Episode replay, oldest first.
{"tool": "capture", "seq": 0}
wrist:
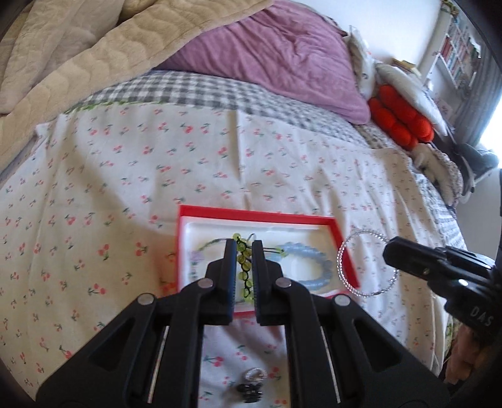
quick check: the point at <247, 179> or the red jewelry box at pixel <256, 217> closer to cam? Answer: The red jewelry box at pixel <256, 217>.
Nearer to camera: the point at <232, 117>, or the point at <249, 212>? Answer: The point at <249, 212>.
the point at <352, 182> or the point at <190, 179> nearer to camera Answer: The point at <190, 179>.
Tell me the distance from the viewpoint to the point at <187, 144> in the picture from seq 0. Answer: 0.266 m.
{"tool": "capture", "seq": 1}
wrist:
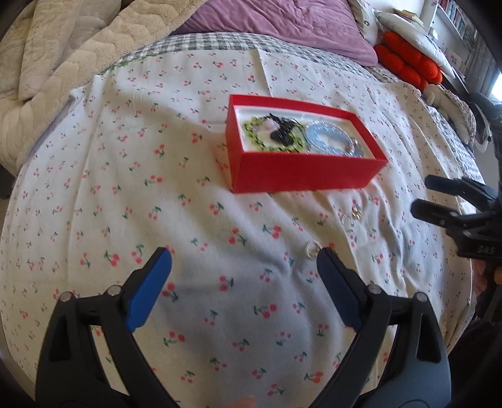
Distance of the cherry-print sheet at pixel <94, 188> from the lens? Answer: 0.173 m.
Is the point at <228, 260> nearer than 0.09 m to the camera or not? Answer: No.
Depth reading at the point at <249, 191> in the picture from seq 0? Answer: 0.259 m.
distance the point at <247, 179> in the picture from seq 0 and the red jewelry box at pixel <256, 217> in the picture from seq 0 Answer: 0.101 m.
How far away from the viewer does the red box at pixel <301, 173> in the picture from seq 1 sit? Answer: 0.174 m.
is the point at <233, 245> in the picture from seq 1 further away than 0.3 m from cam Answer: No.
